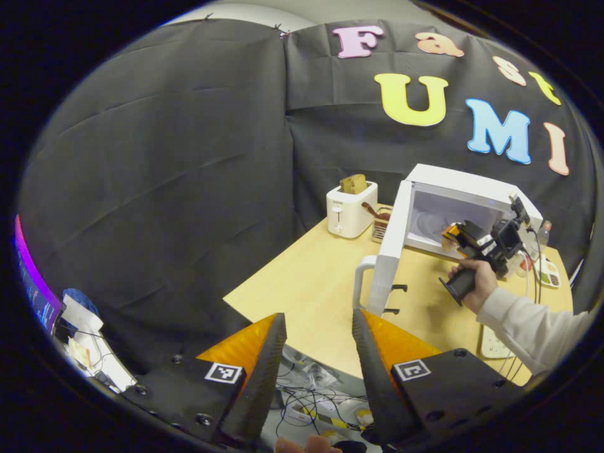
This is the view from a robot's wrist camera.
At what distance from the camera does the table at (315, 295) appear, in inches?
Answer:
Measured from the camera, the table at (315, 295) is 19.9 inches away.
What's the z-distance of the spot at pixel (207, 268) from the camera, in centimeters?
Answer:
The z-distance from the camera to the spot at pixel (207, 268) is 83.7 centimeters.
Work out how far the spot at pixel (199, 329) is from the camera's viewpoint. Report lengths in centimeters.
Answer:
In camera coordinates, the spot at pixel (199, 329) has a depth of 81.8 centimeters.
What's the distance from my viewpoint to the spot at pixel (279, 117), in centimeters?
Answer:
The distance from the camera to the spot at pixel (279, 117) is 93.1 centimeters.
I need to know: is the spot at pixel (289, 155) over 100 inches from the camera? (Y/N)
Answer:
N
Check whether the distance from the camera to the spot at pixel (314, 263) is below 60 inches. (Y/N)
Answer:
Y
